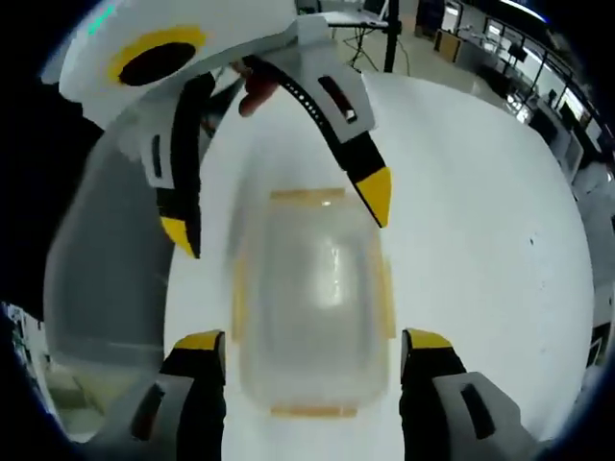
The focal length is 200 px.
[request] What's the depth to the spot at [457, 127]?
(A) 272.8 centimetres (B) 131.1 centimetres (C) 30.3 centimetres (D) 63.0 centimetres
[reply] (C) 30.3 centimetres
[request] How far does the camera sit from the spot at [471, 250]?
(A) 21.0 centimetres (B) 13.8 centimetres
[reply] (A) 21.0 centimetres
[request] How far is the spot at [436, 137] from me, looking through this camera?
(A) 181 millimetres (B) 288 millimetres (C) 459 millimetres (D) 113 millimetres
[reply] (B) 288 millimetres
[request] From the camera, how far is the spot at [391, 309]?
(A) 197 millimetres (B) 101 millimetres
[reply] (A) 197 millimetres
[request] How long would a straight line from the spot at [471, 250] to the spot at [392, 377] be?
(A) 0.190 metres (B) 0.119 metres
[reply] (A) 0.190 metres
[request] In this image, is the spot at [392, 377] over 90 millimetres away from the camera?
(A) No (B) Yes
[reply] (B) Yes
